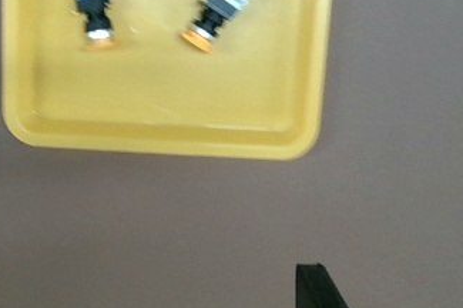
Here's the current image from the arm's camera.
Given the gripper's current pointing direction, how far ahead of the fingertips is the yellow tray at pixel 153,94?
17.5 in
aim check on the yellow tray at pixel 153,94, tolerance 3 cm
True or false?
true
